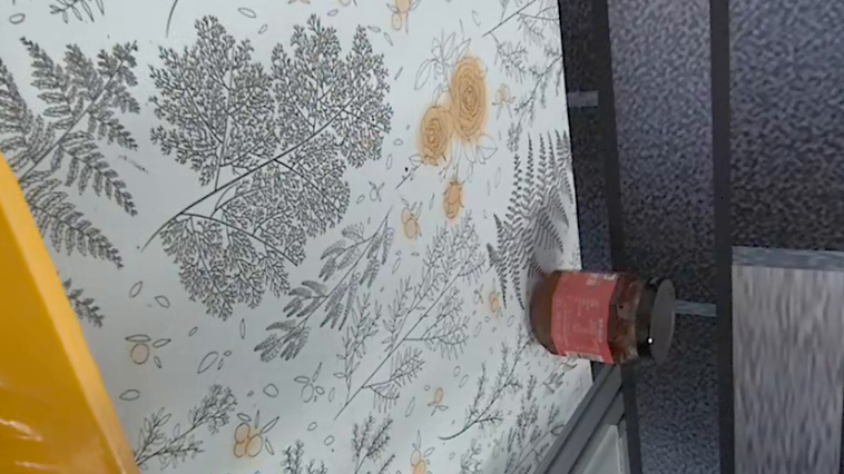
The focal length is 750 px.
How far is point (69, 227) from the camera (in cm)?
24.2
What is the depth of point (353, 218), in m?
0.360
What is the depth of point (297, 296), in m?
0.334
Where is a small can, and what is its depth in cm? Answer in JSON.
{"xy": [599, 316], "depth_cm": 48.8}
